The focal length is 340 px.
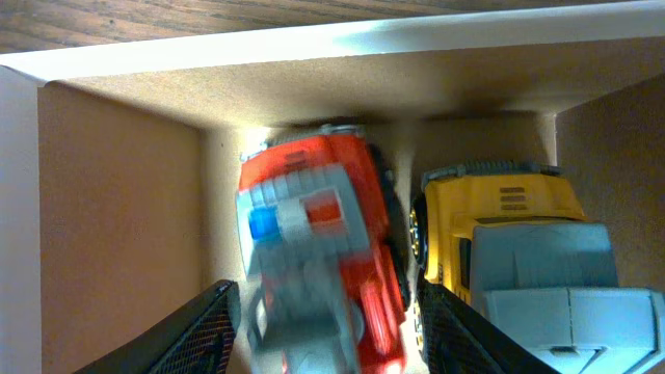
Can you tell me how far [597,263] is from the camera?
9.4 cm

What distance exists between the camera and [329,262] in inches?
4.14

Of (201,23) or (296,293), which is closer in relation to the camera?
(296,293)

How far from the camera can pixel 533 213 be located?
11.0cm

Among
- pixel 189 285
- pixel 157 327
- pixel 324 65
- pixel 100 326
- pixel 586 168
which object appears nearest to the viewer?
pixel 157 327

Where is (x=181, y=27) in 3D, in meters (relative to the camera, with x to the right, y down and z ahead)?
(-0.083, -0.089, 0.188)

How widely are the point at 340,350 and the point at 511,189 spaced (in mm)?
78

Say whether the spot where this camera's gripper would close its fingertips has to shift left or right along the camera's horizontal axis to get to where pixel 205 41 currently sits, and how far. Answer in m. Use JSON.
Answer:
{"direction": "left", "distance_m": 0.030}

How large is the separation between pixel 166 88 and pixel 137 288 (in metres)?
0.079

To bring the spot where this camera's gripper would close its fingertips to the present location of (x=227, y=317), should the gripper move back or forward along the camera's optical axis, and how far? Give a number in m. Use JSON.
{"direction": "back", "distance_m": 0.020}

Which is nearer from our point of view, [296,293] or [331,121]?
[296,293]

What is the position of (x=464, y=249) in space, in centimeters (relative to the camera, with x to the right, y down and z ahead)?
(4.4, 2.1, 10.9)

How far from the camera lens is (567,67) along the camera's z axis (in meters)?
0.097

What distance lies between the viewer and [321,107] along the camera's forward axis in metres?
0.138

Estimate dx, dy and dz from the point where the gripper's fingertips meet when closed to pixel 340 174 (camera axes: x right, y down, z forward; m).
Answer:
(0.004, -0.039, 0.019)

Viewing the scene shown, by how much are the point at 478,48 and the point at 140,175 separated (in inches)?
5.06

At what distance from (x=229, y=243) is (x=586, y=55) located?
166 mm

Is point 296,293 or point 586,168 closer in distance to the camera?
point 296,293

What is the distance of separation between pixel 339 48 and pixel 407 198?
0.102 metres

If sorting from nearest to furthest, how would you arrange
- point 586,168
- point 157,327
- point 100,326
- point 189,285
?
point 157,327, point 100,326, point 586,168, point 189,285

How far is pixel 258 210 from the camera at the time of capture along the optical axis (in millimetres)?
110

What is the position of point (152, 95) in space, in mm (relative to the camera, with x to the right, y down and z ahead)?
(-61, -31, 115)

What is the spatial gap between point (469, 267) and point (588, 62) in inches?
2.68

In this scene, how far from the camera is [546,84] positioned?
0.114 m

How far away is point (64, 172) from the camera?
0.101m

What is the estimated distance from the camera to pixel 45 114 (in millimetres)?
94

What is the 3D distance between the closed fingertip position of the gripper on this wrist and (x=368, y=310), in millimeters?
20
